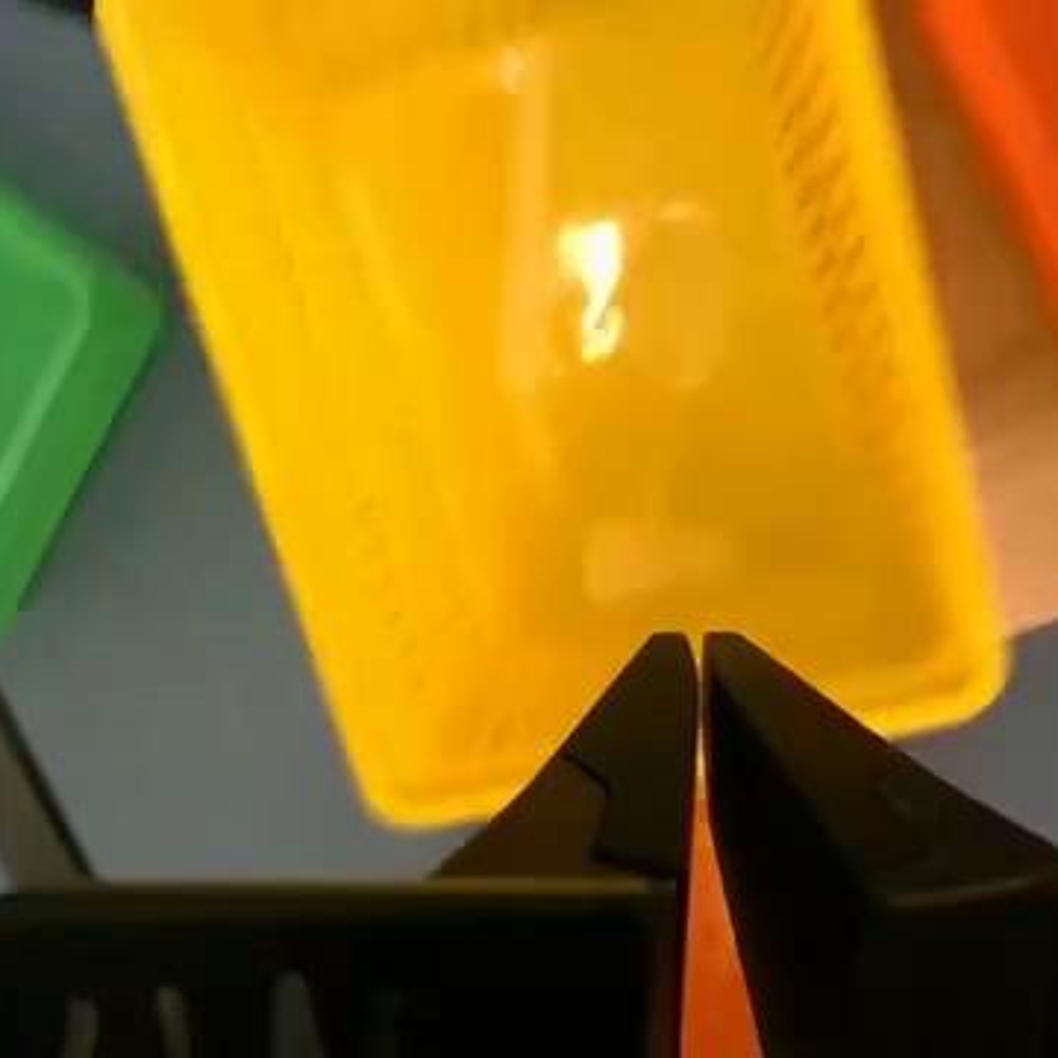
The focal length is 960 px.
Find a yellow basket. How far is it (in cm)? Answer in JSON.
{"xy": [542, 216], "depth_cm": 22.5}
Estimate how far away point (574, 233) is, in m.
0.224
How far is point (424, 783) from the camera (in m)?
0.184
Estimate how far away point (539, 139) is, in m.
0.221
